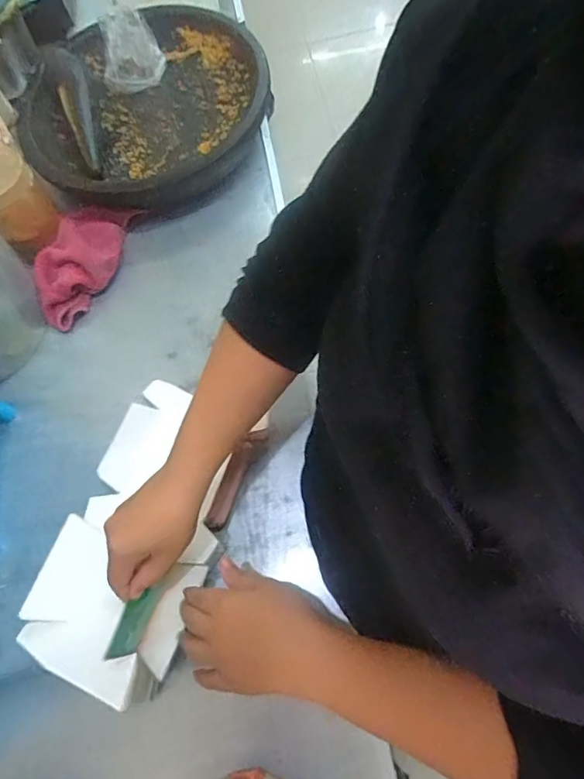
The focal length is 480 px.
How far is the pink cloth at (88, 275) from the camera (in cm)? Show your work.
Opposite edges: (135, 211), (56, 330)
Physical size ≈ 19.9 cm
Apparent size = sqrt((135 - 56)^2 + (330 - 211)^2) = 143 px
Depth = focal length * physical size / apparent size = 480 * 19.9 / 143 = 66.8 cm
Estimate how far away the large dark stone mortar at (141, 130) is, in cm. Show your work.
Opposite edges: (19, 107), (273, 107)
Physical size ≈ 39.7 cm
Apparent size = 273 - 19 = 254 px
Depth = focal length * physical size / apparent size = 480 * 39.7 / 254 = 75.0 cm
